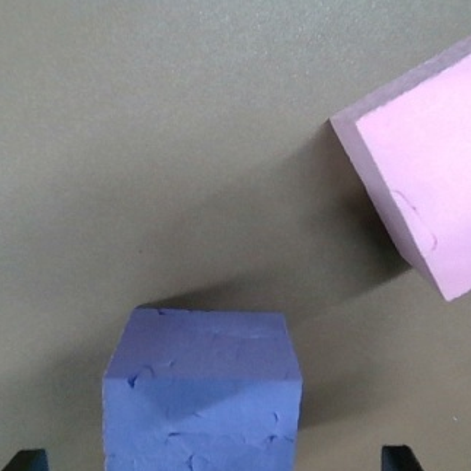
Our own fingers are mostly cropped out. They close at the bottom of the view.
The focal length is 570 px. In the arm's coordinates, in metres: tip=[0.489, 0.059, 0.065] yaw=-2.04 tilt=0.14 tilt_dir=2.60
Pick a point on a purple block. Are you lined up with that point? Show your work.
Purple block: at (200, 422)
Where the gripper would land: (219, 428)
Offset right in the image ~ -0.006 m
Offset up in the image ~ 0.003 m
Image right, in the arm's axes = (cos(yaw), sin(yaw)) = (cos(-2.04), sin(-2.04)) = (-0.452, -0.892)
Image up, in the arm's axes = (-sin(yaw), cos(yaw)) = (0.892, -0.452)
Move = offset right * image right + offset up * image up = -0.006 * (-0.452, -0.892) + 0.003 * (0.892, -0.452) = (0.005, 0.004) m
Target = tip + move = (0.489, 0.059) + (0.005, 0.004) = (0.494, 0.063) m
Distance to move = sqrt(0.005**2 + 0.004**2) = 0.006 m
Lined up (within 0.02 m)? 0.006 < 0.02, so yes
